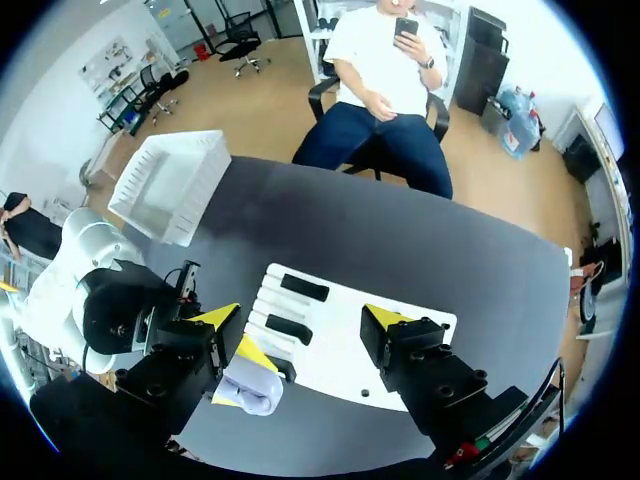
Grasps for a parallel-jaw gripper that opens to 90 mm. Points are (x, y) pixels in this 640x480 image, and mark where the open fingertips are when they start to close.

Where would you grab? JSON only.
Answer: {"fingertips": [[302, 302], [312, 275]]}

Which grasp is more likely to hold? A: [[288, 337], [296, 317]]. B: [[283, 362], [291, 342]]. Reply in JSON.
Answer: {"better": "A", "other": "misses"}

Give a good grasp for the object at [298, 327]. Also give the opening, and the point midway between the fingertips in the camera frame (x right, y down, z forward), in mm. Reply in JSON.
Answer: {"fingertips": [[287, 340], [297, 314]], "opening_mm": 42, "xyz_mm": [-22, 130, 271]}

